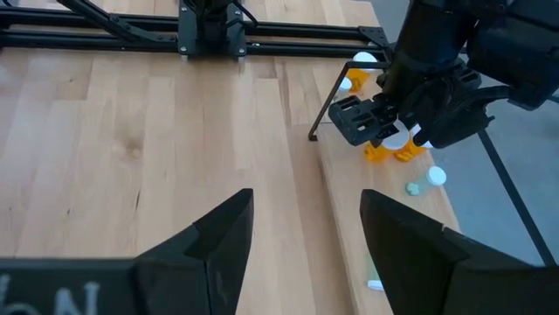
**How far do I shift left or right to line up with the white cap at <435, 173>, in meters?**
Laterally, the white cap at <435, 173> lies away from the gripper tips by 0.208 meters to the right.

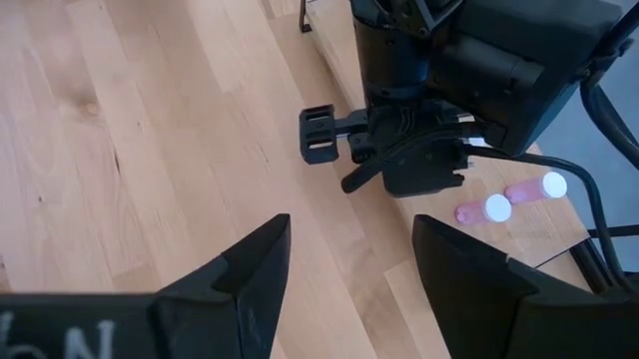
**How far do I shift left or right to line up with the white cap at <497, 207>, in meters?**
Laterally, the white cap at <497, 207> lies away from the gripper tips by 0.159 meters to the right.

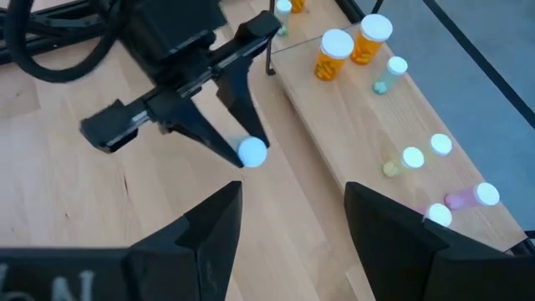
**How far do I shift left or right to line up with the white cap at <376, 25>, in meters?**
Laterally, the white cap at <376, 25> lies away from the gripper tips by 0.146 meters to the right.

